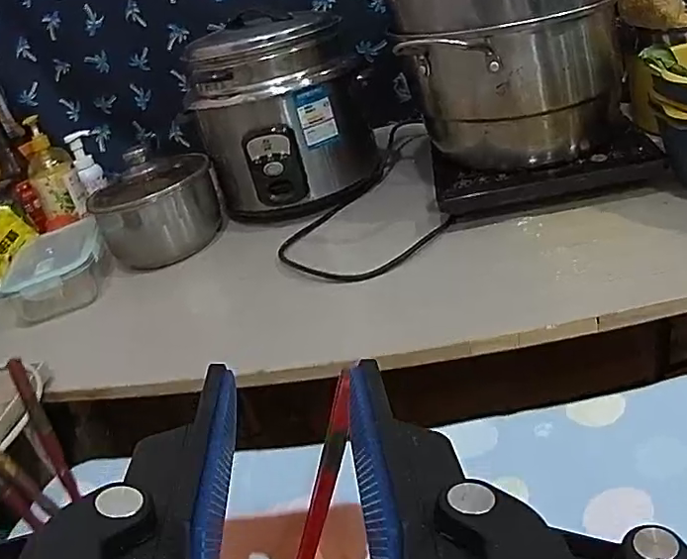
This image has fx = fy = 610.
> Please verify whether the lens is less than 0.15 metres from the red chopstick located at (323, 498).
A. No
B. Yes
A
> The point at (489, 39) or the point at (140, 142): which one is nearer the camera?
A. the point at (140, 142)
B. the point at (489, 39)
B
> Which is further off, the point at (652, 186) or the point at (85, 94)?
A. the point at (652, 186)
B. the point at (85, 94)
B
